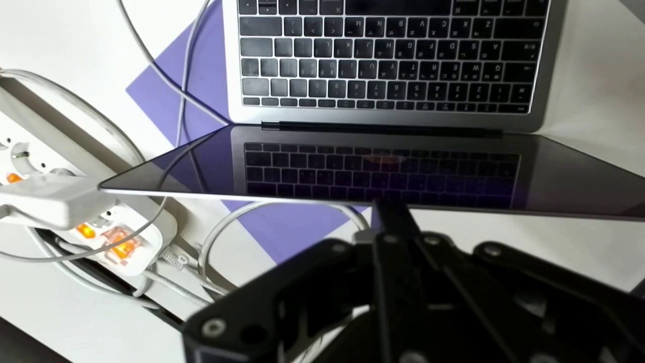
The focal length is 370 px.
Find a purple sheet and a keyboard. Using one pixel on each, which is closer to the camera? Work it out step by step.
Purple sheet: pixel (287, 227), depth: about 42.3 cm
Keyboard: pixel (440, 56), depth: about 33.9 cm
Compare the depths: 33.9 < 42.3
Answer: keyboard
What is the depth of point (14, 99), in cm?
39.5
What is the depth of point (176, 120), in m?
0.395
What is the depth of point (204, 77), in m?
0.376
